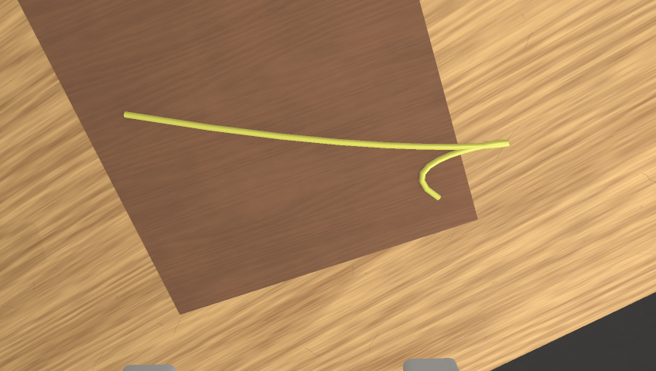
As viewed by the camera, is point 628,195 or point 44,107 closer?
point 44,107

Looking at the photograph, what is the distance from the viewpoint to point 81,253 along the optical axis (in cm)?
39.3

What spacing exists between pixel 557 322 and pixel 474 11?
12.05 inches

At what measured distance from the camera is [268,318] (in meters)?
0.413

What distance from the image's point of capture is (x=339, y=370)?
0.431 metres

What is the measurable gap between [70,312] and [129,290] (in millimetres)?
66

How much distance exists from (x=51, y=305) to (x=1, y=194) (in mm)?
116

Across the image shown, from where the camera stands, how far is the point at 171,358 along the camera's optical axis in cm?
42.6

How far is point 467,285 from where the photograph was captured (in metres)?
0.405

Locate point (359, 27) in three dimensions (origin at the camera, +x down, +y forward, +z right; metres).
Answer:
(-0.126, 0.337, 0.025)

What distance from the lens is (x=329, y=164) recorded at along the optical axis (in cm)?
36.9

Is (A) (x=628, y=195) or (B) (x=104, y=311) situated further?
(B) (x=104, y=311)

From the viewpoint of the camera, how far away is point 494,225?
38.7 cm

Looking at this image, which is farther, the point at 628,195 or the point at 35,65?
the point at 628,195

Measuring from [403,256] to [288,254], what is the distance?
0.352ft

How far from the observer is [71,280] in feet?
1.315

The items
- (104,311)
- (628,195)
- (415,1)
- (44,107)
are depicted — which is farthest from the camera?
(104,311)

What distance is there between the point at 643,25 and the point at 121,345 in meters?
0.549

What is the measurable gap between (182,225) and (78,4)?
0.197 meters

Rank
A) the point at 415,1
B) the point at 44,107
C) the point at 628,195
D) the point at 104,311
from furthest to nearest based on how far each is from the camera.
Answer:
the point at 104,311
the point at 628,195
the point at 44,107
the point at 415,1

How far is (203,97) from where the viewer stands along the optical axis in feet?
1.154

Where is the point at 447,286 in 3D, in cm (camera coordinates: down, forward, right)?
(9.7, 40.5, 11.5)

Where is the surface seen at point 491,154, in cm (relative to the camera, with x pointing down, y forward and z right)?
(-2.7, 36.9, 14.3)
